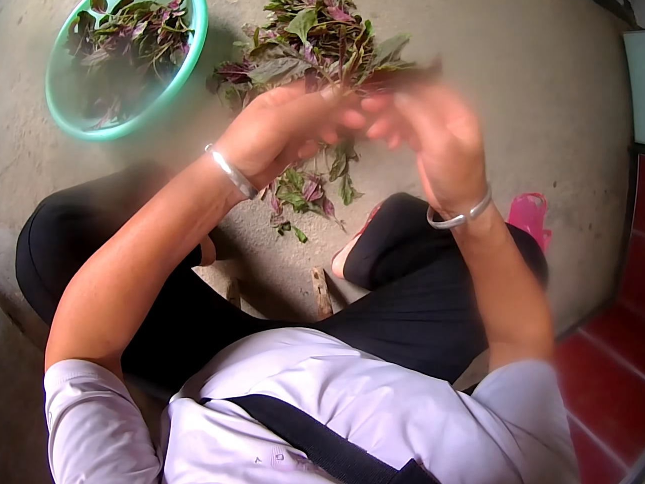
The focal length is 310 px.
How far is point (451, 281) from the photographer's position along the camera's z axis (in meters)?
0.379

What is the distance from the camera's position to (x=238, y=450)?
0.149 metres

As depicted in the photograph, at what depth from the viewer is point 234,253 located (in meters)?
0.660

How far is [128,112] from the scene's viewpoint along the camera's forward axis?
0.482 meters

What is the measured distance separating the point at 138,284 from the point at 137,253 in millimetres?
25

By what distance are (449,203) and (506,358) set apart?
0.673 ft

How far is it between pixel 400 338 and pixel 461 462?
0.773 feet

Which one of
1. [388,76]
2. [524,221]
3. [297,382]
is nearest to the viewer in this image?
[388,76]

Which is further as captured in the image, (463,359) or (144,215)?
(463,359)

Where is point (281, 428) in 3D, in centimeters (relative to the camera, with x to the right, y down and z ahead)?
(-3.1, 12.2, 17.5)

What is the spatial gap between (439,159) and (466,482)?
22.2cm

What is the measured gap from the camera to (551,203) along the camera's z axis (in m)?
0.819

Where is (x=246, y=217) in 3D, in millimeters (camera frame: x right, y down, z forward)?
(-162, -51, 639)

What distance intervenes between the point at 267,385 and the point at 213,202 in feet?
0.495

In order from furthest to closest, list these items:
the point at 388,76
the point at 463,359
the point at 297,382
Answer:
the point at 463,359
the point at 297,382
the point at 388,76

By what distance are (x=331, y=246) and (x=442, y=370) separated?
389 millimetres

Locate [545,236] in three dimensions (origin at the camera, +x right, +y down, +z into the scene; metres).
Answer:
(0.728, -0.025, 0.817)

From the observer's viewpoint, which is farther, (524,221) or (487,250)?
(524,221)

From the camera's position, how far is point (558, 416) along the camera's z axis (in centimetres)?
17.0

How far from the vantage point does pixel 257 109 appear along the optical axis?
0.225 meters

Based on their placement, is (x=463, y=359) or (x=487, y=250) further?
(x=463, y=359)

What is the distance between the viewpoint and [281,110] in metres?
0.218

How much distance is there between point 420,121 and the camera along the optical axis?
0.201 metres
